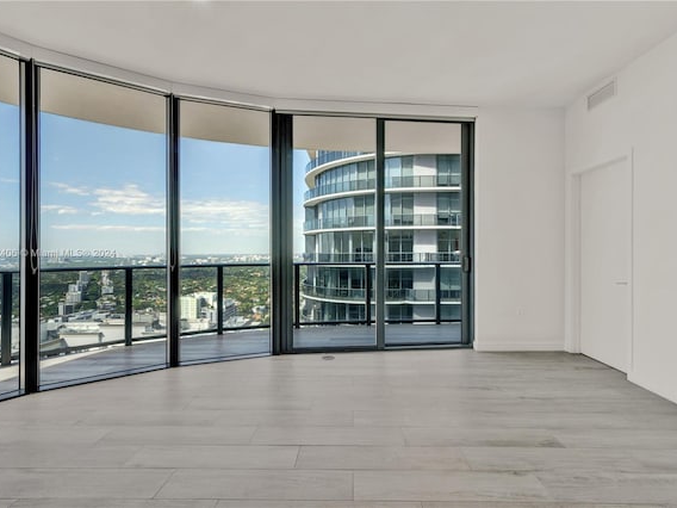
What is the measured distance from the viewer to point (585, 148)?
4.40 m

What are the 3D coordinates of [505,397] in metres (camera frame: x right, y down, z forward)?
(1.31, 1.12, 3.24)

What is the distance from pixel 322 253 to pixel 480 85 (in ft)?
8.25

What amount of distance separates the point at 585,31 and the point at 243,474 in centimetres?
376

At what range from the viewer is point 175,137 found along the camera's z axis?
164 inches

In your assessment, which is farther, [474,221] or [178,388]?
[474,221]

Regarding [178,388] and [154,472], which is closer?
[154,472]

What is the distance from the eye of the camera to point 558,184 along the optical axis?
4.81 m

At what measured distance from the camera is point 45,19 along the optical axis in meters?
3.02

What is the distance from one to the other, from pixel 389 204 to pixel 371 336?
67.5 inches

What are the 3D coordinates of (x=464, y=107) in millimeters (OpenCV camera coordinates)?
(1440, -1671, 4765)

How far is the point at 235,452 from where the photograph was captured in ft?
7.76

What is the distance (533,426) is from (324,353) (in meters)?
2.46

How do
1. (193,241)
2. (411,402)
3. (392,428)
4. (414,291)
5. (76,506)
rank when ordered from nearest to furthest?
1. (76,506)
2. (392,428)
3. (411,402)
4. (193,241)
5. (414,291)

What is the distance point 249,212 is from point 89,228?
59.7 inches

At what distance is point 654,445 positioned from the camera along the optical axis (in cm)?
242

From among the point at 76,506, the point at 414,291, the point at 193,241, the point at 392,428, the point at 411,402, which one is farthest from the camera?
the point at 414,291

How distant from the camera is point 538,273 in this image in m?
4.81

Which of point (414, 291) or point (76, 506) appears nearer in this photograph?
point (76, 506)

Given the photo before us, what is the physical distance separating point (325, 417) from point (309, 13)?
2.78m

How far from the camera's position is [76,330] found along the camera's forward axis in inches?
157

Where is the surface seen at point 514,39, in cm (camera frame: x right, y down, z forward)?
(137, -166, 323)

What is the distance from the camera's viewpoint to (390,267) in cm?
512
